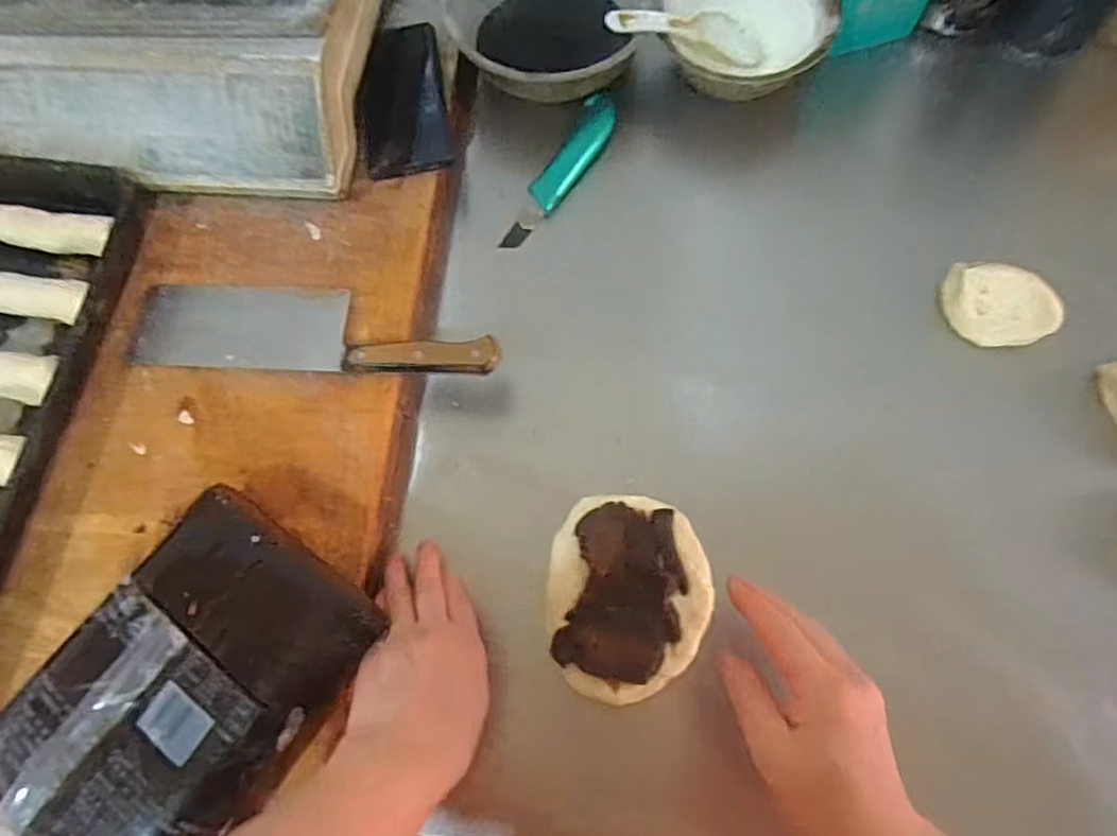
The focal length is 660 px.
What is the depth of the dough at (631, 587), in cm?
48.2
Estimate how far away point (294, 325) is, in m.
0.509
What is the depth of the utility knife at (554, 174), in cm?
59.5
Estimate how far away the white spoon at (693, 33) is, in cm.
59.7
